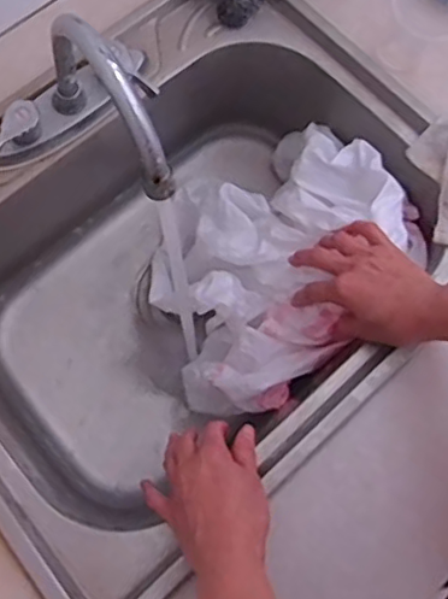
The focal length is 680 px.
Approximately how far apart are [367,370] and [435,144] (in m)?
0.227

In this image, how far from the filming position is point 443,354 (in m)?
0.614

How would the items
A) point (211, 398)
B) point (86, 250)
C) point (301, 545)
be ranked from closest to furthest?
point (301, 545) < point (211, 398) < point (86, 250)

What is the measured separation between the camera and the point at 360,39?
682 mm

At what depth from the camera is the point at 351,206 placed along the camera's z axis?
675mm

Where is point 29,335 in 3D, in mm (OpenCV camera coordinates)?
(-215, 38, 754)

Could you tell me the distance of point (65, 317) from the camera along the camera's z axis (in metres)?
0.769

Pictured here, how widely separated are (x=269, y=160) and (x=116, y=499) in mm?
415

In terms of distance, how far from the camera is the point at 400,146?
681 millimetres

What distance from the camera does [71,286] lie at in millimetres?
775

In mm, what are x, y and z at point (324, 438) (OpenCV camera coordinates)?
(76, 104, 577)

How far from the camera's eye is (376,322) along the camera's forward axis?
0.586m

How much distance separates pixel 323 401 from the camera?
59.5 centimetres

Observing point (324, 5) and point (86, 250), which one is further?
point (86, 250)

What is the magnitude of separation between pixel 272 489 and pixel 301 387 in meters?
0.146

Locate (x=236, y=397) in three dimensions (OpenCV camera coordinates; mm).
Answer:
(9, 88, 683)

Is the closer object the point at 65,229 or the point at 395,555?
the point at 395,555

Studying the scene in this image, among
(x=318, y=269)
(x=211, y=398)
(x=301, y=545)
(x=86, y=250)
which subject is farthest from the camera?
(x=86, y=250)

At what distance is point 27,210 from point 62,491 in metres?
0.297

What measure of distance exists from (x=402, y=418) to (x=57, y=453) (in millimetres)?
343

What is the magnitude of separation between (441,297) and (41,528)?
0.353 m

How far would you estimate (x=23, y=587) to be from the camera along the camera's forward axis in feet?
1.768
